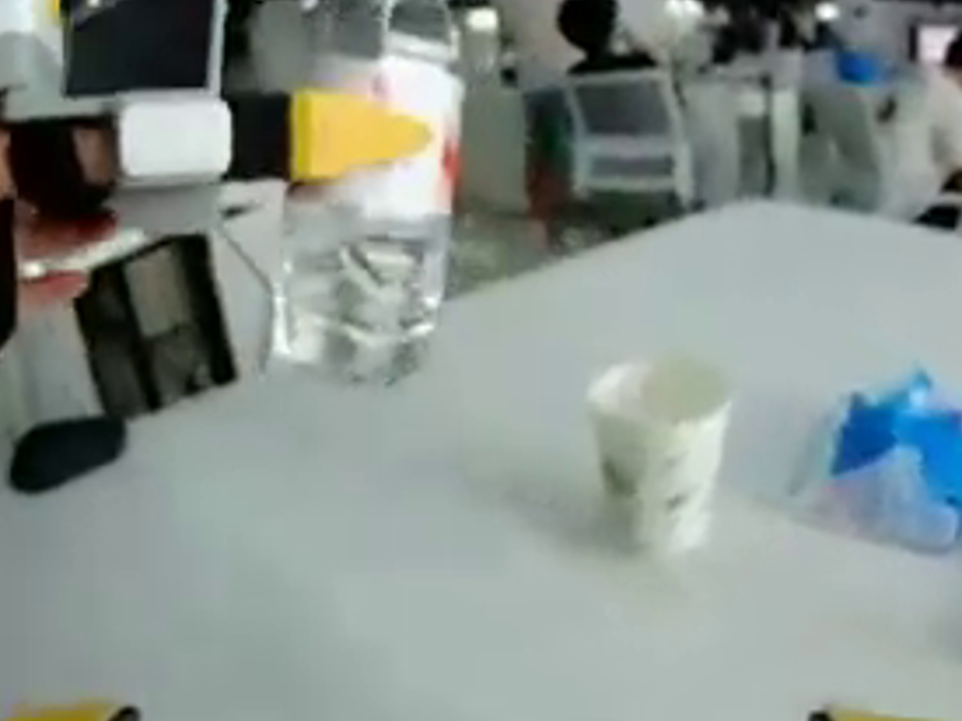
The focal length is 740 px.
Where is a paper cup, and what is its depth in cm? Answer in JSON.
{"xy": [659, 442], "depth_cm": 32.6}
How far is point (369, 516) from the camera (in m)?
0.418
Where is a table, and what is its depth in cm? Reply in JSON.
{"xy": [487, 621], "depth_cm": 33.1}
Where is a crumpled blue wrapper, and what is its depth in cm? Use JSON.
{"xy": [897, 463], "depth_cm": 33.0}
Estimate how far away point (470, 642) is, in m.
0.320
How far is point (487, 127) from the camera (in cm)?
477.3
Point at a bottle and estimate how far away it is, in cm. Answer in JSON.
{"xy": [372, 183], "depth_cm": 23.8}
